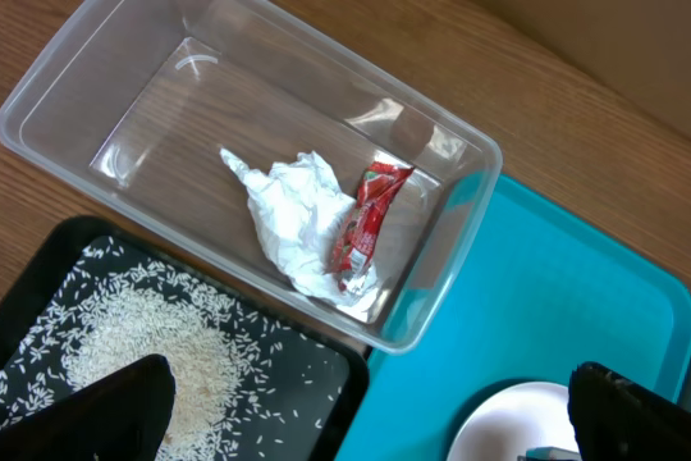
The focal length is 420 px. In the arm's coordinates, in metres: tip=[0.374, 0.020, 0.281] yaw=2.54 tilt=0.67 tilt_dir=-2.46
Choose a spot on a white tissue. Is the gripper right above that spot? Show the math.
White tissue: pixel (300, 205)
Going straight down, the gripper lands at: (301, 327)
Offset right in the picture ≈ -0.008 m
Offset up in the picture ≈ 0.100 m
Picture right, in the arm's axes = (cos(yaw), sin(yaw)) = (cos(2.54), sin(2.54)) = (-0.824, 0.566)
Picture up, in the arm's axes = (-sin(yaw), cos(yaw)) = (-0.566, -0.824)
Move = offset right × picture right + offset up × picture up = -0.008 × (-0.824, 0.566) + 0.100 × (-0.566, -0.824) = (-0.050, -0.087) m
Goal = tip + move = (0.374, 0.020) + (-0.050, -0.087) = (0.324, -0.067) m
Distance to move = √((-0.050)² + (-0.087)²) = 0.100 m
Lined up (within 0.02 m)? 0.100 ≥ 0.02, so no
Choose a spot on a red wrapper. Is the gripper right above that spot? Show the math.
Red wrapper: pixel (385, 177)
Going straight down, the gripper lands at: (301, 327)
Offset right in the picture ≈ 0.071 m
Offset up in the picture ≈ 0.139 m
Picture right, in the arm's axes = (cos(yaw), sin(yaw)) = (cos(2.54), sin(2.54)) = (-0.824, 0.566)
Picture up, in the arm's axes = (-sin(yaw), cos(yaw)) = (-0.566, -0.824)
Move = offset right × picture right + offset up × picture up = 0.071 × (-0.824, 0.566) + 0.139 × (-0.566, -0.824) = (-0.137, -0.074) m
Goal = tip + move = (0.374, 0.020) + (-0.137, -0.074) = (0.237, -0.054) m
Distance to move = √((-0.137)² + (-0.074)²) = 0.156 m
Lined up (within 0.02 m)? 0.156 ≥ 0.02, so no
